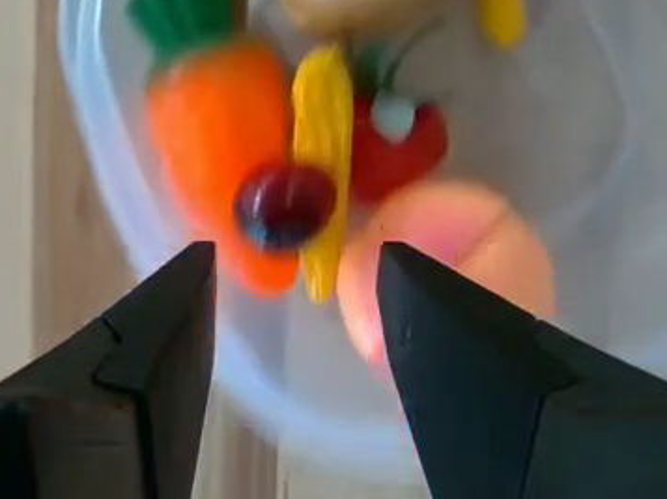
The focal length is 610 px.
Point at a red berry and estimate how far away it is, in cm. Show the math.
Position in the image: (288, 191)
Edges: (236, 206), (333, 206)
Size in pixels = 333 - 236 = 97 px
Real size ≈ 2.4 cm
Depth = focal length × real size / size in pixels = 610 × 2.4 / 97 = 15.1 cm
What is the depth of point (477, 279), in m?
0.14
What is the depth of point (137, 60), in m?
0.20
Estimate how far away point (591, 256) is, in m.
0.18
